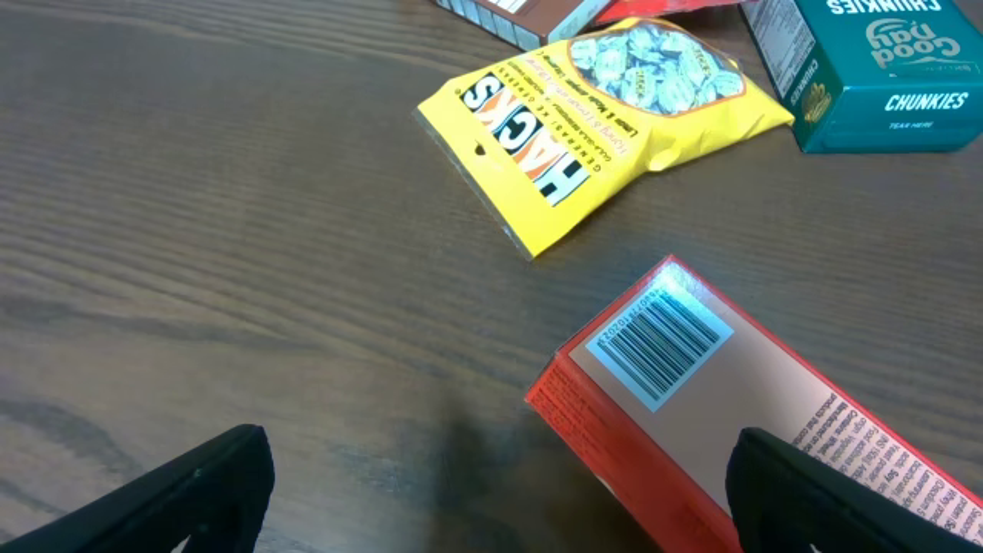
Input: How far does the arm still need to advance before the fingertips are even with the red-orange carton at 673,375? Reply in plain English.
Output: In the pointing direction, the distance still to close between the jaws and the red-orange carton at 673,375 is 0.054 metres.
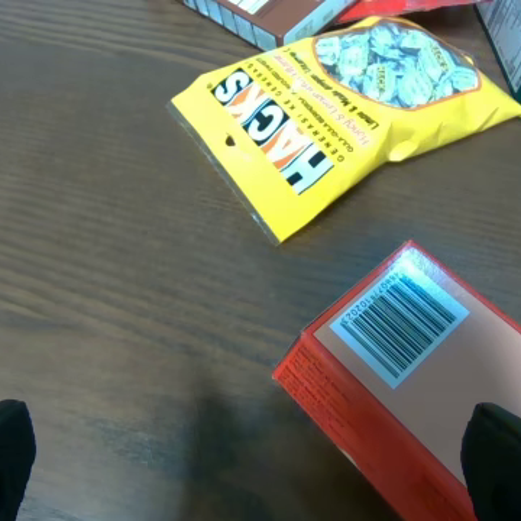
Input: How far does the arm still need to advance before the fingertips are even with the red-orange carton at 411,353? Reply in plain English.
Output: In the pointing direction, the distance still to close between the jaws and the red-orange carton at 411,353 is 0.054 metres.
